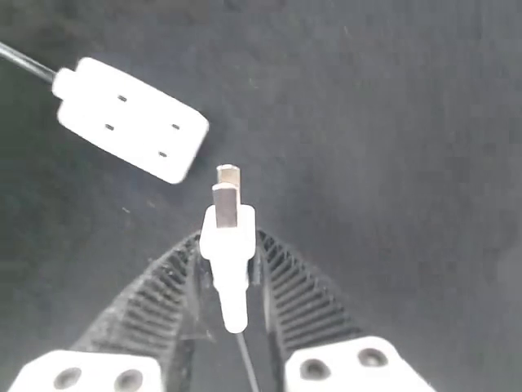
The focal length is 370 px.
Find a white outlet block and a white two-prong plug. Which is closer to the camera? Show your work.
White outlet block: pixel (131, 130), depth ≈ 14.3 cm
White two-prong plug: pixel (229, 233), depth ≈ 11.3 cm
Compare the depths: 11.3 < 14.3
Closer to the camera: white two-prong plug
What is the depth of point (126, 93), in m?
0.142
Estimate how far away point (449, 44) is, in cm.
17.2
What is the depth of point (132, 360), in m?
0.074
